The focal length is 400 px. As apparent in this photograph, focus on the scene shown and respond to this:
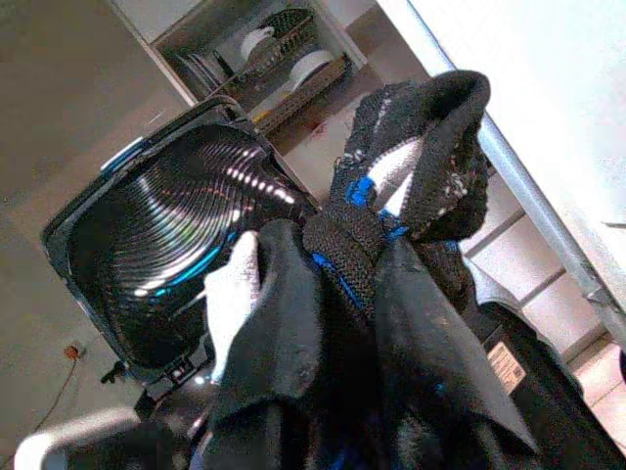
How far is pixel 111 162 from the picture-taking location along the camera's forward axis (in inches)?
32.41

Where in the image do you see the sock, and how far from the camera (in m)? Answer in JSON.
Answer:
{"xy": [392, 225], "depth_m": 0.092}

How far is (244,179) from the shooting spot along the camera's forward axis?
2.554 ft

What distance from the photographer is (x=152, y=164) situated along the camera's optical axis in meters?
0.826

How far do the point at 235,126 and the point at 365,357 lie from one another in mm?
795

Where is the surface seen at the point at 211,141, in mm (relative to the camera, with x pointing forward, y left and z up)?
(811, 200, 181)

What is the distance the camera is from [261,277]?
0.283ft

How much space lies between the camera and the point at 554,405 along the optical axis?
1.383ft

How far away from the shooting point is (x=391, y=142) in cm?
10.2

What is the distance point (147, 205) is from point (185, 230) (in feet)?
0.336

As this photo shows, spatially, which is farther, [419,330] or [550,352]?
[550,352]

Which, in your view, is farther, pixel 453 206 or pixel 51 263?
pixel 51 263

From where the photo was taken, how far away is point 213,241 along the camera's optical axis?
782 millimetres

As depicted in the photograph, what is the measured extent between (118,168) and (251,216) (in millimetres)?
308

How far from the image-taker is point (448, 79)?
0.356 ft

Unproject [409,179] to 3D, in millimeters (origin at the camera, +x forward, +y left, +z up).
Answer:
(97, -24, 12)

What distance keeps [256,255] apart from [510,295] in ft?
1.554

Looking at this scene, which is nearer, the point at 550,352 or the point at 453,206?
the point at 453,206
